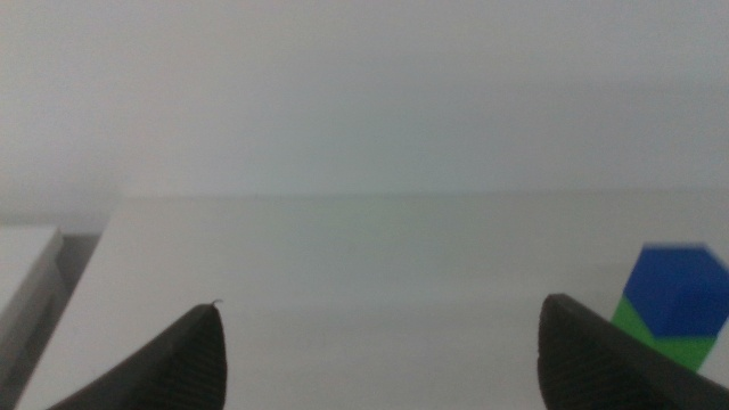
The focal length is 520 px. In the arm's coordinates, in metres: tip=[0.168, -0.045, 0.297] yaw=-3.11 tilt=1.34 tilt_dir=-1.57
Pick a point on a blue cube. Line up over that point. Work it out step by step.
Blue cube: at (677, 288)
Where the gripper would land: below the image
Offset right in the image ≈ 0.227 m
Offset up in the image ≈ 0.181 m
Image right, in the arm's axes = (cos(yaw), sin(yaw)) = (cos(-3.11), sin(-3.11)) = (-1.000, -0.032)
Image up, in the arm's axes = (-sin(yaw), cos(yaw)) = (0.032, -1.000)
Move = offset right × image right + offset up × image up = 0.227 × (-1.000, -0.032) + 0.181 × (0.032, -1.000) = (-0.221, -0.188) m
Target = tip + move = (0.168, -0.045) + (-0.221, -0.188) = (-0.053, -0.233) m
Distance to move = √((-0.221)² + (-0.188)²) = 0.290 m
Already lined up (within 0.02 m)? 0.290 ≥ 0.02, so no
